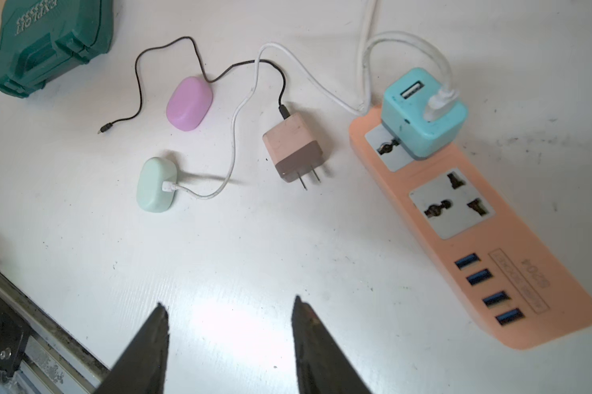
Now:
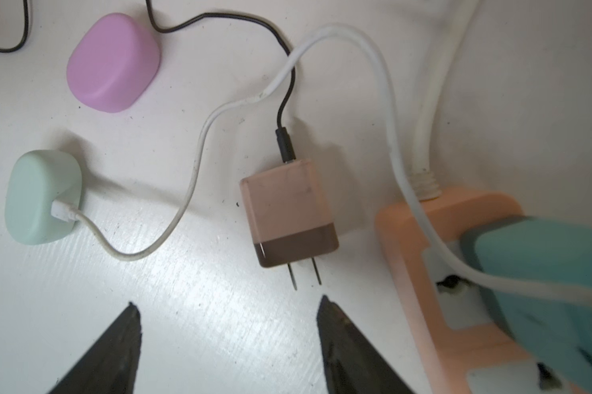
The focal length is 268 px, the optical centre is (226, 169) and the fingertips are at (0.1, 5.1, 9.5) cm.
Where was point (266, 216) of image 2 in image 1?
[278, 147]
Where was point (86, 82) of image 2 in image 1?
[176, 112]
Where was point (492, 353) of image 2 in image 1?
[419, 177]
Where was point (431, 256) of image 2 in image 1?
[370, 136]
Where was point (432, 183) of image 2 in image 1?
[368, 105]
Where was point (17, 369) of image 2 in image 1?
[141, 307]
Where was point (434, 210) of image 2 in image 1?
[368, 116]
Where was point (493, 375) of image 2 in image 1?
[424, 190]
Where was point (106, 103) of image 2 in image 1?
[187, 124]
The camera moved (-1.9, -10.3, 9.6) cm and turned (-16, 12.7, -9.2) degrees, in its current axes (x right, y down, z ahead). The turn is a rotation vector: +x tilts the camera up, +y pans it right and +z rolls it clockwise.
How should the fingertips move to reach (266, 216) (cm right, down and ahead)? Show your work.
Match in image 1: (278, 147)
Lens distortion: small
Without the rotation = (278, 147) rotated by (16, -12.7, 9.2) degrees = (228, 73)
Parallax in y = 73 - 216 = -143 px
Pixels from centre = 73 - 169 = -96 px
Depth = (focal length * move down - pixels from centre * move ahead) / parallax = (268 * (-10.3) - (-96) * 9.6) / (-143) = (-2760.4 - (-921.6)) / (-143) = -1838.8 / (-143) = 12.9 cm
Right of the camera ≈ 1.9 cm
Down from the camera ≈ 2.1 cm
Offset = (right, down, depth) - fingertips = (1.9, 2.1, 12.9) - (0.1, 5.1, 9.5) = (1.8, -3.0, 3.4) cm
Between the fingers? no
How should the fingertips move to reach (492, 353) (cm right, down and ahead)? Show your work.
Match in image 1: (419, 177)
Lens distortion: small
Without the rotation = (419, 177) rotated by (16, -12.7, 9.2) degrees = (345, 128)
Parallax in y = 128 - 353 = -225 px
Pixels from centre = 128 - 169 = -41 px
Depth = (focal length * move down - pixels from centre * move ahead) / parallax = (268 * (-10.3) - (-41) * 9.6) / (-225) = (-2760.4 - (-393.6)) / (-225) = -2366.8 / (-225) = 10.5 cm
Right of the camera ≈ 10.4 cm
Down from the camera ≈ 6.8 cm
Offset = (right, down, depth) - fingertips = (10.4, 6.8, 10.5) - (0.1, 5.1, 9.5) = (10.3, 1.7, 1.0) cm
Between the fingers? no
